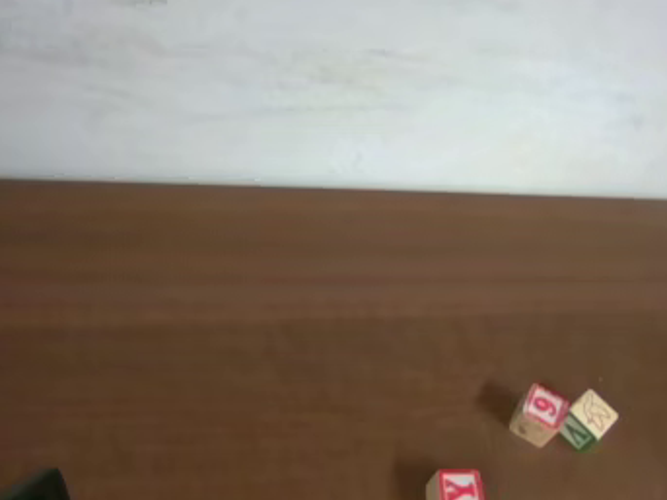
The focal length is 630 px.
> Please determine how far apart the surface at <345, 67> and the surface at <570, 53> are. Report lengths in m. Answer in JSON.
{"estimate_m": 0.191}
> From where this photo was taken, how far away is the surface at <570, 53>? Report lengths in m. Answer in JSON.
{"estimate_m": 0.523}
> Of the two, the surface at <69, 104> and the surface at <646, 253>, which one is farther back? Answer in JSON.
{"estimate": "surface at <646, 253>"}
